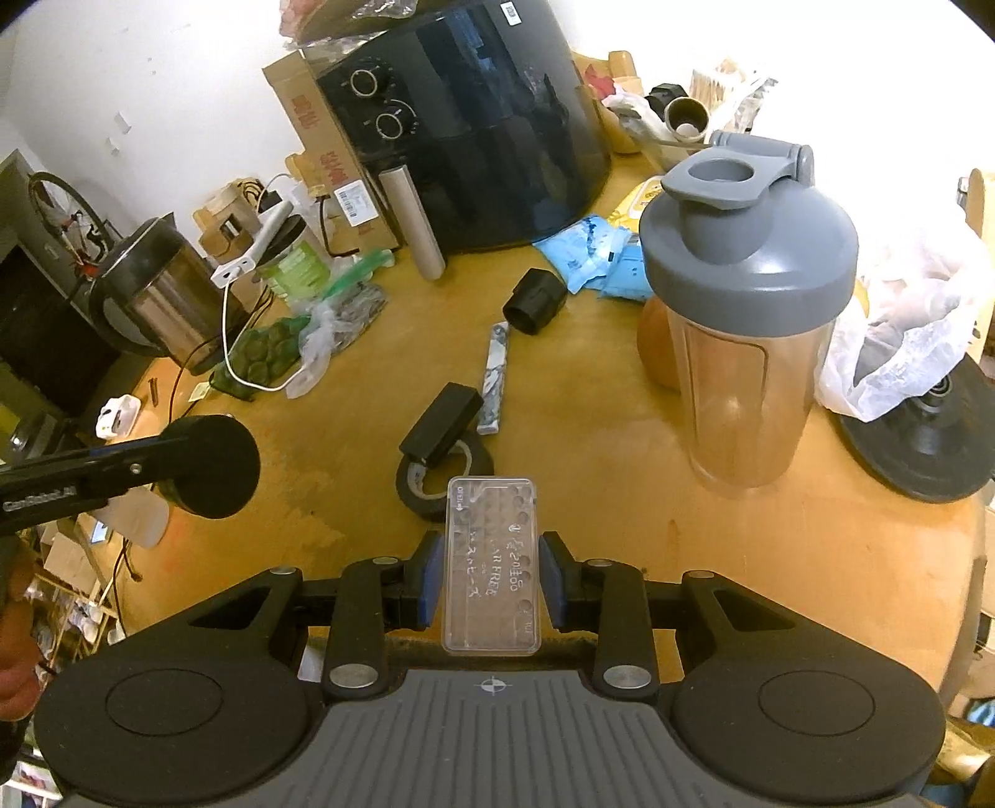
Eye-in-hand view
Check whether the width of the black threaded cap is under 2.1 cm. True or false?
Answer: false
length the black threaded cap please
I need it in cm. Use a full sentence.
Answer: The true length of the black threaded cap, not its pixel size, is 6.1 cm.
Which has the lower depth value, the small black box or the shaker bottle? Use a full sentence.
Answer: Of the small black box and the shaker bottle, nearest the camera position is the shaker bottle.
I want to know how far the marbled stick is from the camera. I need it in cm. Use a full sentence.
Answer: The camera is separated from the marbled stick by 38.4 cm.
